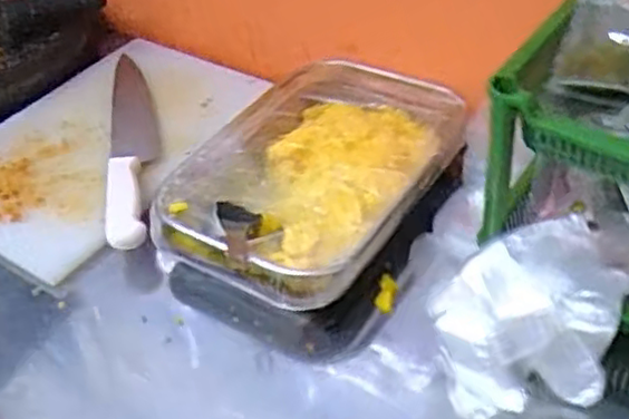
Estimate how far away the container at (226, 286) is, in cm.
73.4
